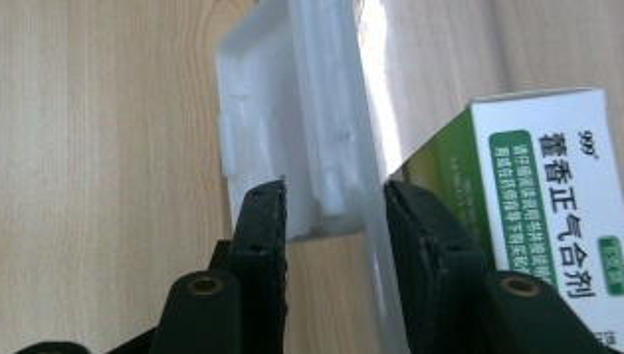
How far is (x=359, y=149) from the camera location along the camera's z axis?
85 mm

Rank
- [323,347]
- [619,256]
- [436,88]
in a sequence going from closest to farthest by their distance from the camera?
[619,256] → [323,347] → [436,88]

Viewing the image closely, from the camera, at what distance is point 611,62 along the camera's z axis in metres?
0.196

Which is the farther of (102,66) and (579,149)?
(102,66)

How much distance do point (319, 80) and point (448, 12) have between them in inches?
5.37

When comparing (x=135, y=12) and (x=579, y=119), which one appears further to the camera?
(x=135, y=12)

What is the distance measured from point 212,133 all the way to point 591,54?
0.173 metres

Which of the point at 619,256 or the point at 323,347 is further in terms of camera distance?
the point at 323,347

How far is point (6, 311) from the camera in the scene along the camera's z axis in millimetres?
174

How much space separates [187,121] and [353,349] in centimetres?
12.0

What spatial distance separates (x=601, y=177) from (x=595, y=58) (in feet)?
0.448

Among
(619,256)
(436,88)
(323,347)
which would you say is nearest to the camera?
(619,256)

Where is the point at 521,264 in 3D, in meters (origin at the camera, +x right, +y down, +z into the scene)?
(0.043, 0.018, 0.088)

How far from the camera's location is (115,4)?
201 mm

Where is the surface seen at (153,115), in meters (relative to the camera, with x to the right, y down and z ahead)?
(-0.071, -0.027, 0.191)

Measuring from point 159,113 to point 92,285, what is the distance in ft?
0.261

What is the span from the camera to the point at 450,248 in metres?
0.073

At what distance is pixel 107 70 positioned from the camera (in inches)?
7.67

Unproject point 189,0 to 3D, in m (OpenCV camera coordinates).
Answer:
(-0.058, -0.083, 0.202)

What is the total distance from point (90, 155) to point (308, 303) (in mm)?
115

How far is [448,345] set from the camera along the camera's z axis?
7.6cm

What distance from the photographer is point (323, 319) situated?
0.572 ft

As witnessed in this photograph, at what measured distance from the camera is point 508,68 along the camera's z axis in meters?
0.196
